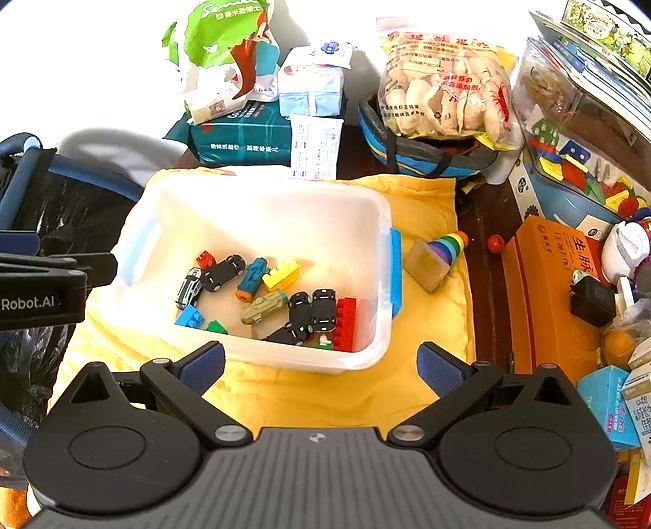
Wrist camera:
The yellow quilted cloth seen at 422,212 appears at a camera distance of 47.1 cm.
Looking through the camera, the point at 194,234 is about 39.3 cm away.
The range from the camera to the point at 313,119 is 44.6 cm.
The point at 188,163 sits 56.1 cm from the camera.
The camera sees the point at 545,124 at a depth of 35.0 cm.
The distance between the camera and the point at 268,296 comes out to 38.5 cm.
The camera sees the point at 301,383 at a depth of 34.5 cm.
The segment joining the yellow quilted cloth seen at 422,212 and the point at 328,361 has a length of 33.5 cm.
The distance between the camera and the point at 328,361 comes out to 22.9 cm.
